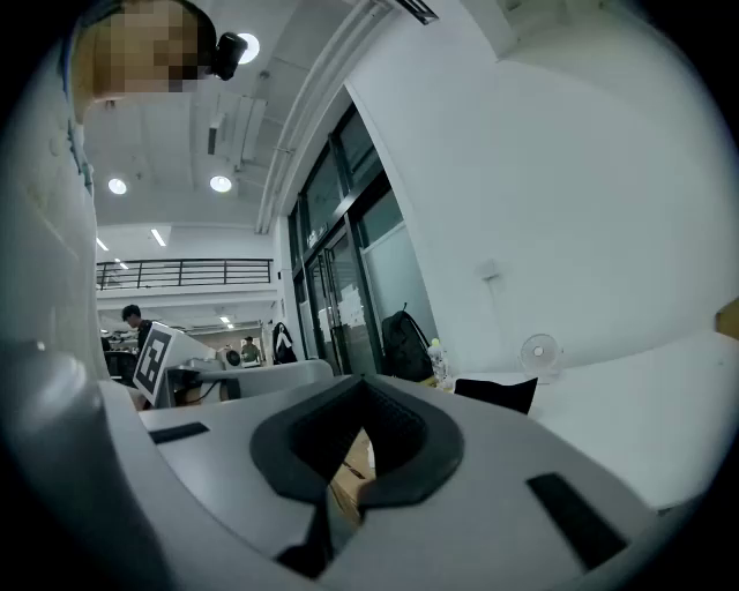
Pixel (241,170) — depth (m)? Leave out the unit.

3.422

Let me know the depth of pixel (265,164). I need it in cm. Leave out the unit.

351.8

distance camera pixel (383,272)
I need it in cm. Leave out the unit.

183.9

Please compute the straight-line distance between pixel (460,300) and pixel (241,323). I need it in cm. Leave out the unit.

563.3

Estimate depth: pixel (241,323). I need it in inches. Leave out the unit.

177.8

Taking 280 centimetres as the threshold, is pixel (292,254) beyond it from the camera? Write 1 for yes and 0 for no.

1

